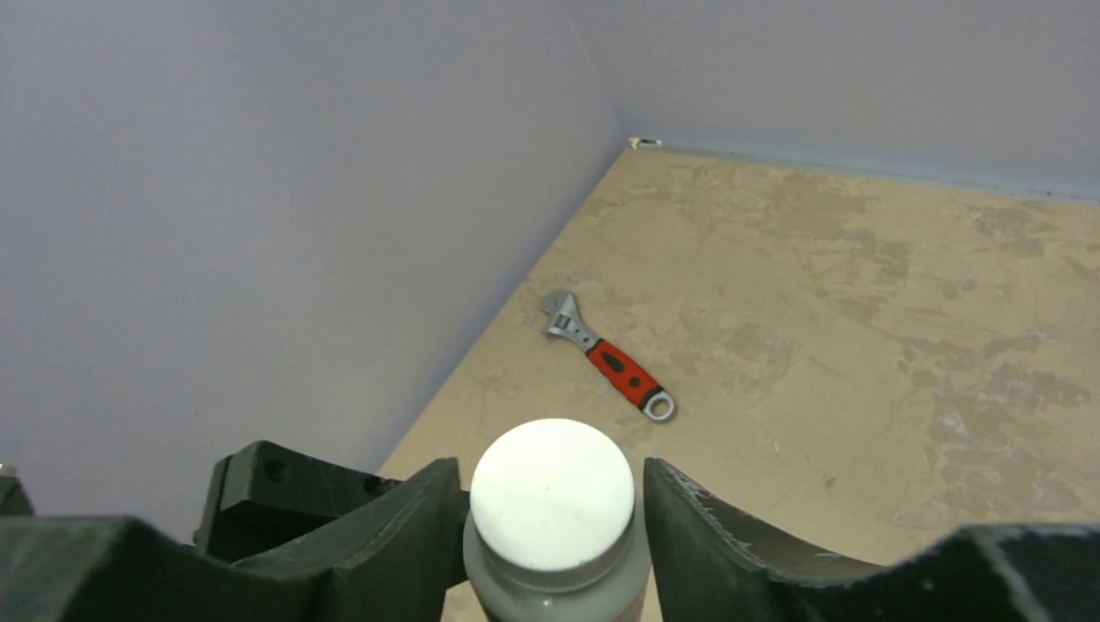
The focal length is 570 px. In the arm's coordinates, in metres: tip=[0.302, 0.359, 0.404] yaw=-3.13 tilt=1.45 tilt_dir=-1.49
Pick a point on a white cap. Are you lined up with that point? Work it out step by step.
White cap: pixel (551, 489)
Where the gripper would land, going straight down: (551, 456)
Offset right in the image ≈ 0.007 m
Offset up in the image ≈ -0.015 m
Image right, in the arm's axes = (cos(yaw), sin(yaw)) = (cos(-3.13), sin(-3.13)) = (-1.000, -0.012)
Image up, in the arm's axes = (-sin(yaw), cos(yaw)) = (0.012, -1.000)
Move = offset right * image right + offset up * image up = 0.007 * (-1.000, -0.012) + (-0.015) * (0.012, -1.000) = (-0.007, 0.015) m
Target = tip + move = (0.302, 0.359) + (-0.007, 0.015) = (0.295, 0.374) m
Distance to move = sqrt((-0.007)^2 + 0.015^2) = 0.017 m
Lined up (within 0.02 m)? 0.017 < 0.02, so yes
